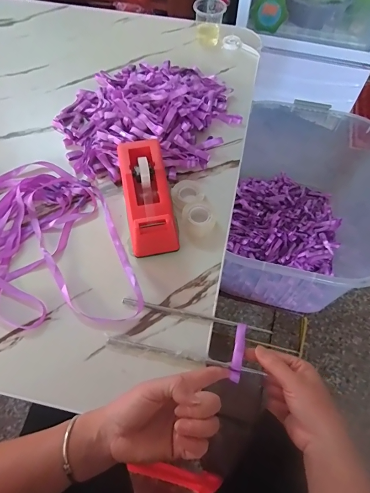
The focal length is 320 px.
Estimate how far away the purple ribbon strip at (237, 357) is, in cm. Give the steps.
Edge pixels: (243, 323), (233, 382)
Physical size ≈ 6.7 cm
Apparent size = √((243 − 233)² + (382 − 323)²) = 60 px
Distance from the camera = focal length × physical size / apparent size = 320 × 6.7 / 60 = 35.7 cm
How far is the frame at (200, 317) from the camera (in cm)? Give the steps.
Edge pixels: (108, 340), (266, 374)
Physical size ≈ 19.0 cm
Apparent size = √((266 − 108)² + (374 − 340)²) = 162 px
Distance from the camera = focal length × physical size / apparent size = 320 × 19.0 / 162 = 37.5 cm
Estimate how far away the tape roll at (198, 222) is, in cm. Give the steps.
Edge pixels: (198, 201), (198, 238)
Physical size ≈ 5.2 cm
Apparent size = 238 − 201 = 37 px
Distance from the camera = focal length × physical size / apparent size = 320 × 5.2 / 37 = 45.0 cm
